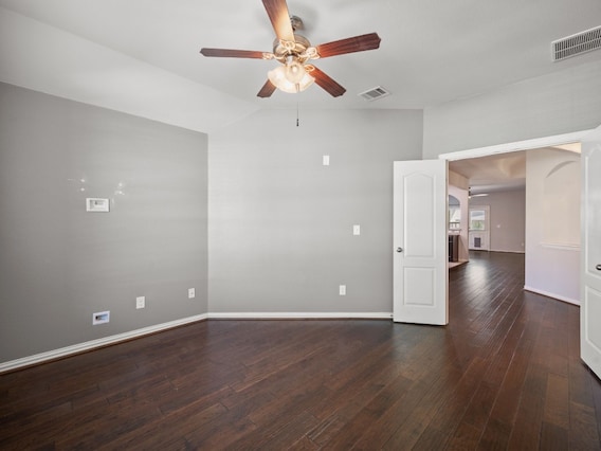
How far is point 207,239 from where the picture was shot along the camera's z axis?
3.71 m

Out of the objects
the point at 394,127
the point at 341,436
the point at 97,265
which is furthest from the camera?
the point at 394,127

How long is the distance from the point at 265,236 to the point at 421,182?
2.16 meters

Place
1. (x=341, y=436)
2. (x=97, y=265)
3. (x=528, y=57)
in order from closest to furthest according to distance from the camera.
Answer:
(x=341, y=436), (x=528, y=57), (x=97, y=265)

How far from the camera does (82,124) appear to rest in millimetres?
2772

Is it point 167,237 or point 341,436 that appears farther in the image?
point 167,237

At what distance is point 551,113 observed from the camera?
2657 mm

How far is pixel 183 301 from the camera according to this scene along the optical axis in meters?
3.49

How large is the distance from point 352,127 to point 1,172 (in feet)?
12.0

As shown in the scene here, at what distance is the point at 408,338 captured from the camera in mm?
3013

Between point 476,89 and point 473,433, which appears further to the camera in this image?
point 476,89

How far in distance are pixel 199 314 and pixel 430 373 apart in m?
2.81

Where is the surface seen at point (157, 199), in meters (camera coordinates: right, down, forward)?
(-1.75, -0.32, 3.30)

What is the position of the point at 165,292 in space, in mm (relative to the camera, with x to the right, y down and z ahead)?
(-1672, 835, 3353)

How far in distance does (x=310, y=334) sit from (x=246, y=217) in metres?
1.72

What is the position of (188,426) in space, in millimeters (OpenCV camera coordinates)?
(-717, 1292, 1737)

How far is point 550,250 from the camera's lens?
15.9 feet

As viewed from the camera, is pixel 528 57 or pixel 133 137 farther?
pixel 133 137

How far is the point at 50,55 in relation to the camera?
2.28 meters

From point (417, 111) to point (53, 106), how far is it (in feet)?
13.4

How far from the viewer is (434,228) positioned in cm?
334

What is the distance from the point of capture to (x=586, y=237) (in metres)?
2.39

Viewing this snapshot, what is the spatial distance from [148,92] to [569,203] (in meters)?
6.76
